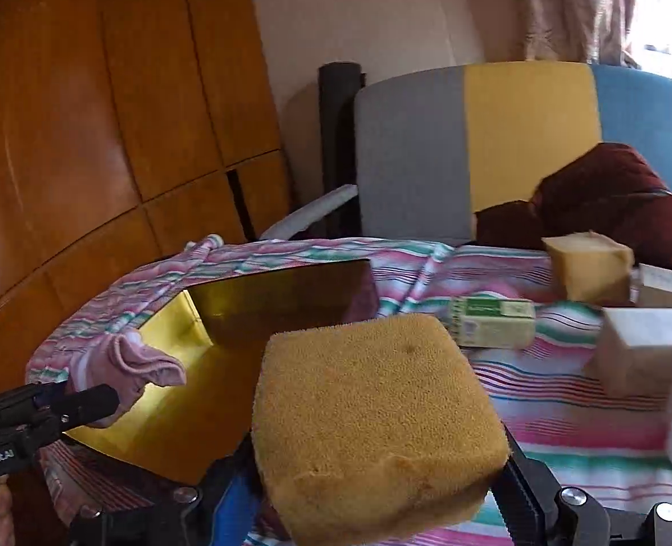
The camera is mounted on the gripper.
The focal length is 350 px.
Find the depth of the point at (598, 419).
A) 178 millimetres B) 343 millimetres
A

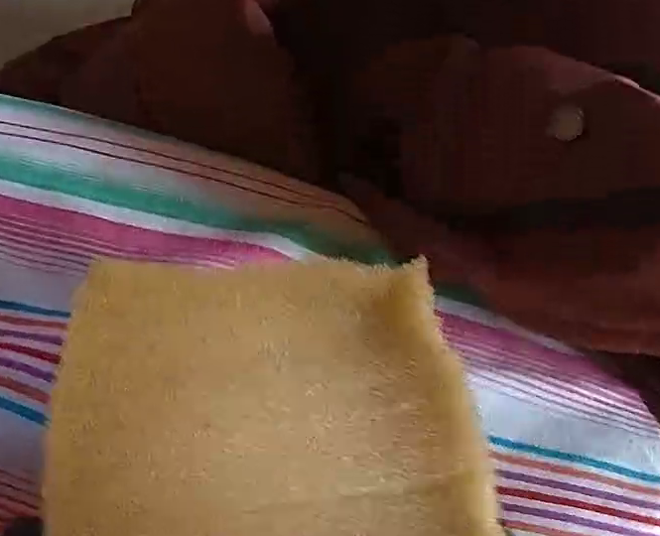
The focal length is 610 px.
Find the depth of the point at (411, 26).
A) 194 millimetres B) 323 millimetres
A

